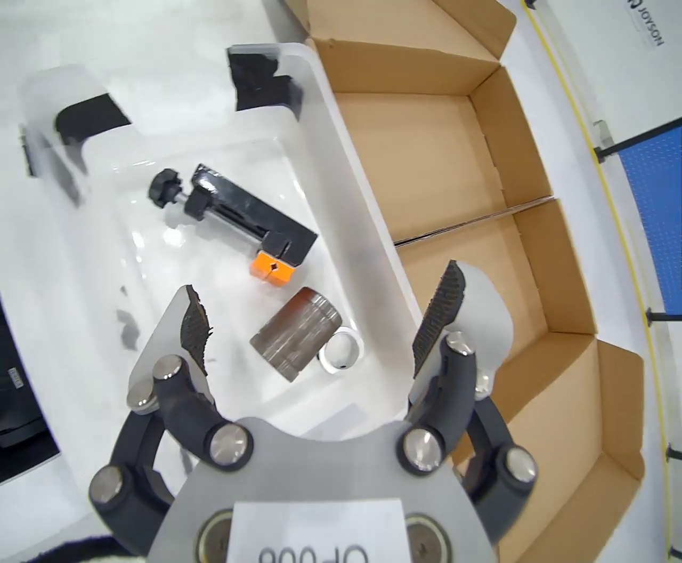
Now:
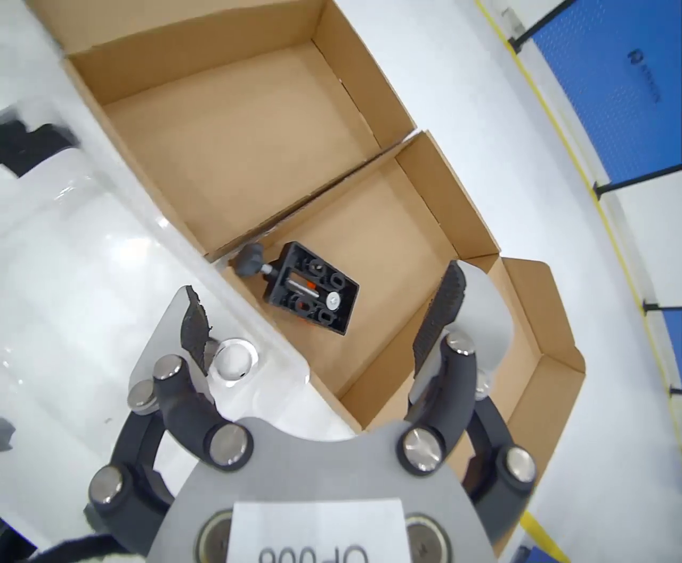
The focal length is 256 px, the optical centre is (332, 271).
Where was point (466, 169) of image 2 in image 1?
hidden
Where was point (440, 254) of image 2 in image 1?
[532, 317]
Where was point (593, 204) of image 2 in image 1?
[643, 329]
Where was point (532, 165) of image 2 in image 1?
[593, 270]
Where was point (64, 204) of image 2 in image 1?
[248, 153]
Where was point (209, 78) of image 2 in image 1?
[387, 98]
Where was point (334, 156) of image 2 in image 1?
[465, 196]
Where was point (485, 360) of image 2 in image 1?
on the gripper
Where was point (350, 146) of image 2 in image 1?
[482, 194]
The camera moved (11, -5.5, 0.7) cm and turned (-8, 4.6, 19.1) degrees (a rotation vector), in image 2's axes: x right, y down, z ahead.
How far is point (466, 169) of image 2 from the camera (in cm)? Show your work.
Same point in image 1: hidden, so can't triangulate
Depth ≈ 127.7 cm
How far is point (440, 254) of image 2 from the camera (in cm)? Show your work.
Same point in image 1: (532, 317)
Lens distortion: too large to triangulate
Depth ≈ 39.8 cm
